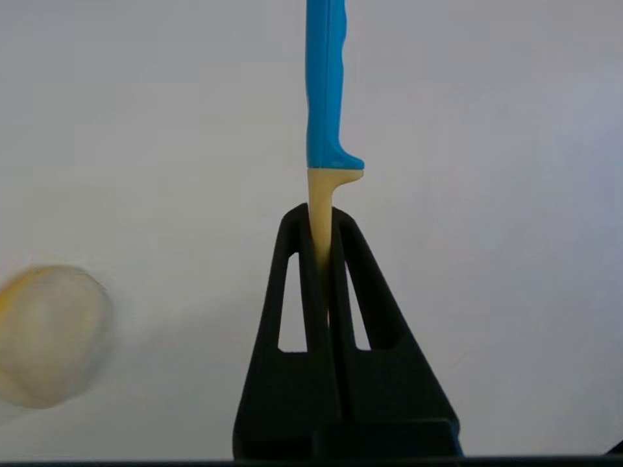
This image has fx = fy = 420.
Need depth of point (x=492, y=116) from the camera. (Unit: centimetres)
37.0
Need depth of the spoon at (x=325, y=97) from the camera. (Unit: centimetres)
10.7
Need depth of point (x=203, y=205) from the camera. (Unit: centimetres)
25.1
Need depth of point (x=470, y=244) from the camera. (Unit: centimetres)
33.6
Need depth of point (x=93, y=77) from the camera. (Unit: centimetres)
23.6
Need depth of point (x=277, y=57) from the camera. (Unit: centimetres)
29.0
